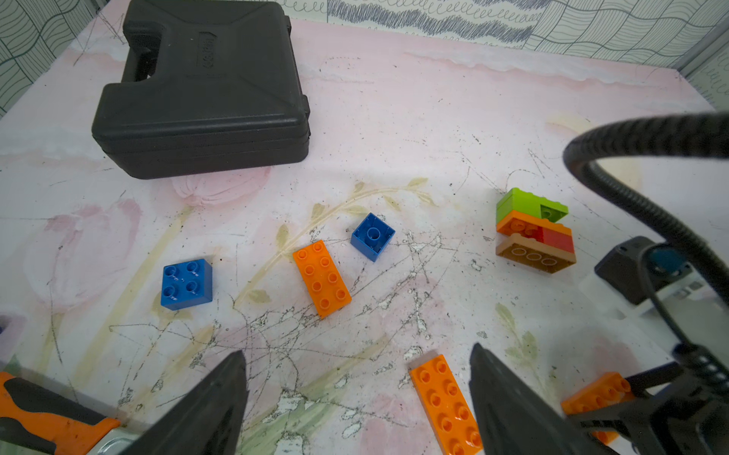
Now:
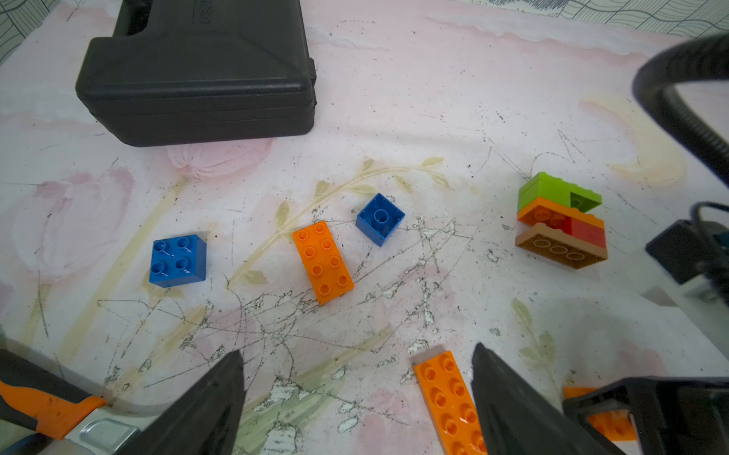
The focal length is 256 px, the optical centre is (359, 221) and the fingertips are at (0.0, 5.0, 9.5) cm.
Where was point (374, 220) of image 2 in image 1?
[368, 237]
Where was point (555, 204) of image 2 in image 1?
[528, 216]
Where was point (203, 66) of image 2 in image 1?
[208, 106]
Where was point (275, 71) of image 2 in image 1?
[273, 108]
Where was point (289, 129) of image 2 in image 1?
[286, 158]
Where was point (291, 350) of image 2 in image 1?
[296, 363]
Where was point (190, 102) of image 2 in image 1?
[196, 139]
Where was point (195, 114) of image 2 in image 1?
[200, 148]
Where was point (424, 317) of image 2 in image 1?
[417, 324]
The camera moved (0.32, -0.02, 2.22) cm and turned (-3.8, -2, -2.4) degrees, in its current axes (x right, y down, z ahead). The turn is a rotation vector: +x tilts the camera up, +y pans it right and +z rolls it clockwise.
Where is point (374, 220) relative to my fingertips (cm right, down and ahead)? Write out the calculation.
In image 1: (368, 237)
Lens distortion: small
Corrected for the turn = (368, 237) rotated by (3.8, 2, 2.4) degrees = (377, 221)
Disparity in x = 377 - 374 = 3 px, too small to triangulate
Depth by eye ≈ 22.6 cm
Right of the camera = (x - centre x) · depth / focal length = (374 - 359) · 22.6 / 256 = 1.3 cm
Down from the camera = (y - centre y) · depth / focal length = (220 - 221) · 22.6 / 256 = -0.1 cm
From the fingertips = (right, down, depth) - fingertips = (1.3, -0.1, 22.6) - (0.0, 5.0, 9.5) = (1.3, -5.1, 13.1) cm
Would the fingertips close on that exact spot? no
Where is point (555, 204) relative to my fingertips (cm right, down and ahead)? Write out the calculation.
In image 1: (528, 216)
Lens distortion: small
Corrected for the turn = (528, 216) rotated by (3.8, 2, 2.4) degrees = (542, 206)
Disparity in x = 542 - 555 = -13 px
Pixels from centre = 542 - 359 = 183 px
Depth = (focal length · move right - pixels from centre · move ahead) / disparity = (256 · 0.32 - 183 · 2.22) / (-13) = (81.92 - 406.26) / (-13) = -324.34 / (-13) = 24.9 cm
Right of the camera ≈ 19.2 cm
Down from the camera ≈ -1.5 cm
From the fingertips = (right, down, depth) - fingertips = (19.2, -1.5, 24.9) - (0.0, 5.0, 9.5) = (19.2, -6.5, 15.4) cm
Would the fingertips close on that exact spot? no
